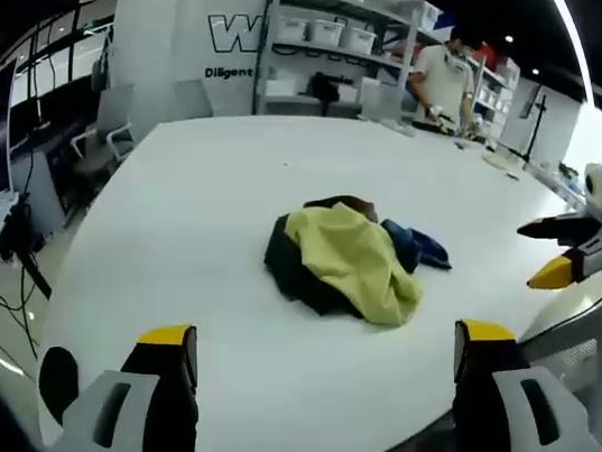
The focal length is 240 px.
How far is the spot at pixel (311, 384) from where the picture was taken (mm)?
201 millimeters
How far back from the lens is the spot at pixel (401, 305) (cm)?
26.5 centimeters
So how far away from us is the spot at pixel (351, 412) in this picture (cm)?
17.7 centimeters
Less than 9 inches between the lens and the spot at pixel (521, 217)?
Nope
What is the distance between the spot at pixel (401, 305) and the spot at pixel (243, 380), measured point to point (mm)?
204 millimeters
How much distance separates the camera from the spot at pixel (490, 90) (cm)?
254.9 centimeters
